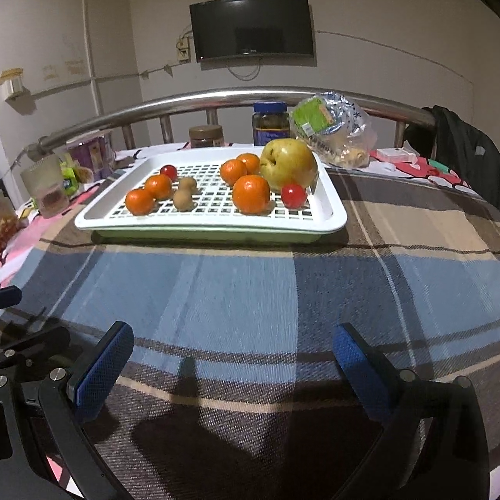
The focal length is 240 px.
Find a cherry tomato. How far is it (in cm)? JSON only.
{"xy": [293, 194], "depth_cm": 25.4}
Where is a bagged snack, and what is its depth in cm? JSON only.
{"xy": [330, 123], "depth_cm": 36.7}
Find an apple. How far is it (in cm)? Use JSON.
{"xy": [287, 161], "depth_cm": 25.3}
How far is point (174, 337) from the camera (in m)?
0.17
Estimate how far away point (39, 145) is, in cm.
65.3
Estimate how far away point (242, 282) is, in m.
0.20
